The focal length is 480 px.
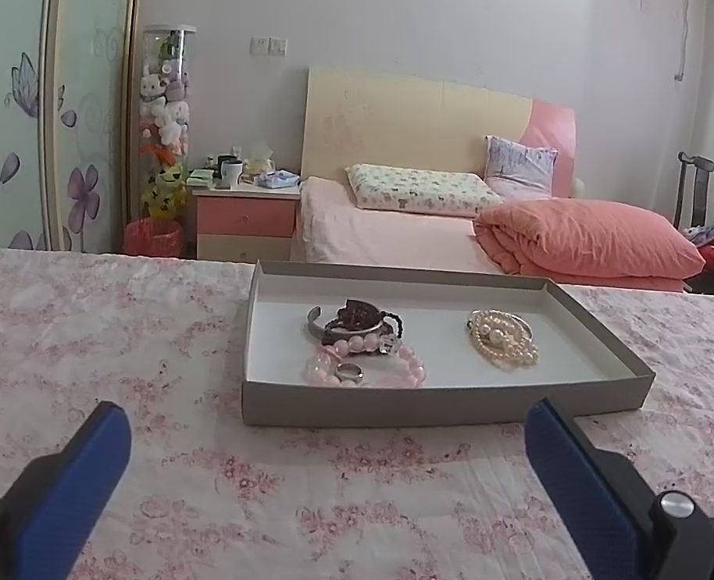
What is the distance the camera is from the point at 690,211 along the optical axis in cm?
234.4

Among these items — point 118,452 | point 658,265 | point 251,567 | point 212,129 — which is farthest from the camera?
point 212,129

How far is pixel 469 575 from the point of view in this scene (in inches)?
8.22

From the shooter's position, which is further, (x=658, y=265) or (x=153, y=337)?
(x=658, y=265)

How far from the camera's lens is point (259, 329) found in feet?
1.34

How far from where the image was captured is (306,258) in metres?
1.63

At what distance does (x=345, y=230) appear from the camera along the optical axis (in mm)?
1686

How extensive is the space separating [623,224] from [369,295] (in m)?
1.24

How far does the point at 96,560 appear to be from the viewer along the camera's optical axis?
180 mm

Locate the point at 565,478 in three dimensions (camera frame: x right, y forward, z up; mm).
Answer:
(45, 90, -40)

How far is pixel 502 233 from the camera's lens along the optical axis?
1.62 metres

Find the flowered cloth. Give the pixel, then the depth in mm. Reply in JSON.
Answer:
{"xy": [254, 546], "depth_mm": 213}

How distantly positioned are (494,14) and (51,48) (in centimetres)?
206.9

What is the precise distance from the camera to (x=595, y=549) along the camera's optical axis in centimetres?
7.3

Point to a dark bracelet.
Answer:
(359, 317)

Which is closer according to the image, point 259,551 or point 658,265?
point 259,551

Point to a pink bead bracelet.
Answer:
(371, 370)

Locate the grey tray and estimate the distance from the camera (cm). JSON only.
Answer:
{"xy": [433, 409], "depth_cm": 30.8}

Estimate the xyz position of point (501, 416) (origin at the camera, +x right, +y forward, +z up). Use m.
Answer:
(0.103, 0.322, -0.090)

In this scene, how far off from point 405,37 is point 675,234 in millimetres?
1557

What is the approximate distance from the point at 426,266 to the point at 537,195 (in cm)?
109.9
